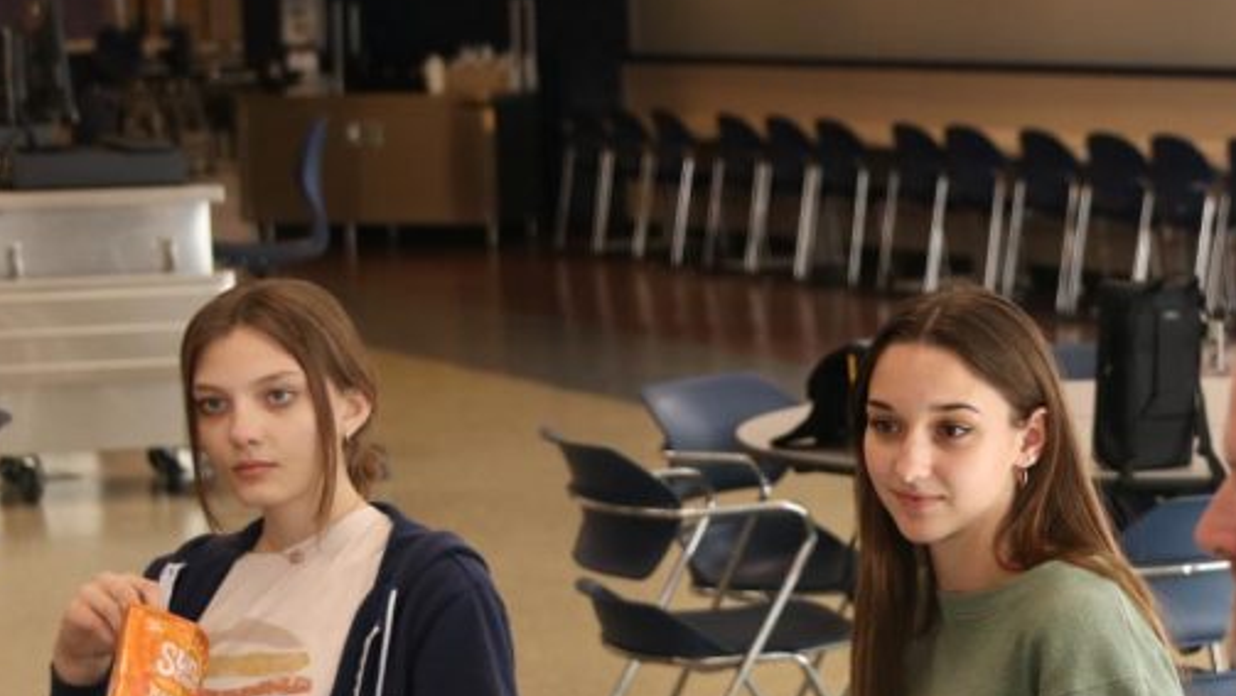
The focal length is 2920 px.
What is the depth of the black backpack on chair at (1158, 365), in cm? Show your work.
Opposite edges: (1150, 280), (1154, 471)
Physical size ~ 32.5 cm
Size in pixels = sqrt((1154 - 1150)**2 + (471 - 280)**2) = 191 px
Distance = focal length * physical size / size in pixels = 2920 * 32.5 / 191 = 496.9 cm
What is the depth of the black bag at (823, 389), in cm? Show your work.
Opposite edges: (863, 341), (812, 449)
Physical size ~ 22.1 cm
Size in pixels = sqrt((863 - 812)**2 + (449 - 341)**2) = 119 px
Distance = focal length * physical size / size in pixels = 2920 * 22.1 / 119 = 542.3 cm
